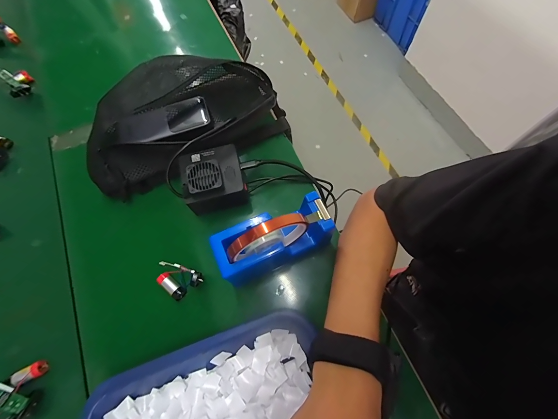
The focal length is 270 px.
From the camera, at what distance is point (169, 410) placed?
0.29 m

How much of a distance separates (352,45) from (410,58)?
34.0 cm

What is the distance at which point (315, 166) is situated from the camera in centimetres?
119.5

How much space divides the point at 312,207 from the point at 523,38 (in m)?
1.33

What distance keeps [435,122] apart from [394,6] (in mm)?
664

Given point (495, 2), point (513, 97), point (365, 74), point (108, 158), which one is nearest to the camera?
point (108, 158)

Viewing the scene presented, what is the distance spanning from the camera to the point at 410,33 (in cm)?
140.8

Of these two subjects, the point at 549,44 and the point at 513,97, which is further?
the point at 513,97

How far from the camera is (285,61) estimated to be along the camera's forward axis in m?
1.48

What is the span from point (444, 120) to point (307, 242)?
129.1 cm

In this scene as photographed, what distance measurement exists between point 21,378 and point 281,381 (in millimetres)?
288

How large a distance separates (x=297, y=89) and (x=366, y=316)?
135.5 centimetres

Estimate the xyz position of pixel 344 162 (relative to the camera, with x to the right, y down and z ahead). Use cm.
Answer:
(29.0, -20.8, 120.9)

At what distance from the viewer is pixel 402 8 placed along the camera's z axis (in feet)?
4.53

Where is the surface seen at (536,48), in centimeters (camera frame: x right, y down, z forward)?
(97.6, -60.7, 103.7)

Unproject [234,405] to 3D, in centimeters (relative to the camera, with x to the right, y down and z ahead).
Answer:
(-4.6, 20.3, 28.5)

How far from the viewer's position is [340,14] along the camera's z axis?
1.65 m

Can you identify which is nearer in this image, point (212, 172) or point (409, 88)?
point (212, 172)

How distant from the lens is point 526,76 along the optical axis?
1.14 m

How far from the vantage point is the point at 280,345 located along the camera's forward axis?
0.30m

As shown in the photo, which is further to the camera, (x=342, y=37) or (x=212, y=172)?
(x=342, y=37)

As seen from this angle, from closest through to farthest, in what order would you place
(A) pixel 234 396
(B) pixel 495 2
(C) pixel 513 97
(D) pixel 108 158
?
(A) pixel 234 396 < (D) pixel 108 158 < (B) pixel 495 2 < (C) pixel 513 97

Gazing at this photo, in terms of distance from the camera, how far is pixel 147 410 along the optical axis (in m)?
0.29
